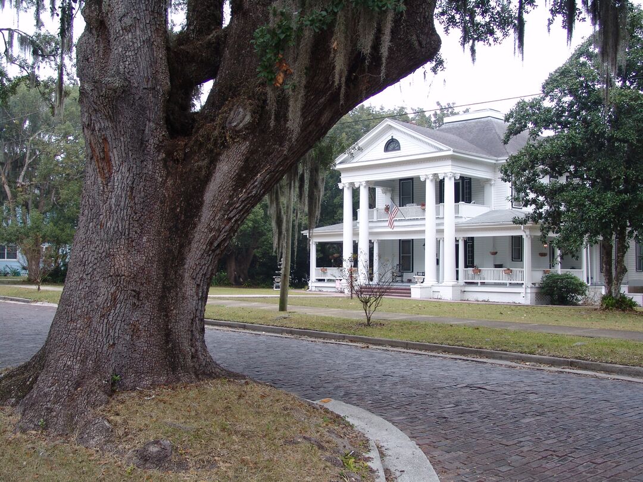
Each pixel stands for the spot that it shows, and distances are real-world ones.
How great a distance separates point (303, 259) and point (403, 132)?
18120 millimetres

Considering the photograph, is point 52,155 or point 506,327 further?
point 52,155

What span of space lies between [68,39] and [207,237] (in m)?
5.84

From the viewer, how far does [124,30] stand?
19.4ft

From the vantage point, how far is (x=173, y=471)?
4340 millimetres

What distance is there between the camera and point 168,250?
5770 mm

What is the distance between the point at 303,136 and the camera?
20.0ft

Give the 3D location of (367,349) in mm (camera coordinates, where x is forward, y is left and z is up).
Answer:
(12359, -918, -2149)

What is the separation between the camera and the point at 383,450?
547 cm

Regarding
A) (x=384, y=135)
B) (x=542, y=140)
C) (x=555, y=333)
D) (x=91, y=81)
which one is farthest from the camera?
(x=384, y=135)

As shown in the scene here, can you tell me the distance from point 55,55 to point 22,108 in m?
34.6

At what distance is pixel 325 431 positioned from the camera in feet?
17.5

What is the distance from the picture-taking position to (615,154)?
2039 centimetres

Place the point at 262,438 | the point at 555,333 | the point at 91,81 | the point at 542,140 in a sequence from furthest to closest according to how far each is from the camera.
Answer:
the point at 542,140, the point at 555,333, the point at 91,81, the point at 262,438

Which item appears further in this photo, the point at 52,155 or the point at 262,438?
the point at 52,155

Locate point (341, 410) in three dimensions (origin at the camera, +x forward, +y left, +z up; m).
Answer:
(6.62, -0.21, -1.81)

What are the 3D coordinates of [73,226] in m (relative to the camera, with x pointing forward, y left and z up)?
(43.00, 17.16, 1.01)

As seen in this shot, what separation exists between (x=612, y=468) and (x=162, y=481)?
12.0 feet

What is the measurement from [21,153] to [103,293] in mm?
47231

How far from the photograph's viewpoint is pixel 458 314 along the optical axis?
19.5 metres

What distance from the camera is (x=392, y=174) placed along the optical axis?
104 ft

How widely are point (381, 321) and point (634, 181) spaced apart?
1013 cm

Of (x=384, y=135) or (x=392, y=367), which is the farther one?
(x=384, y=135)
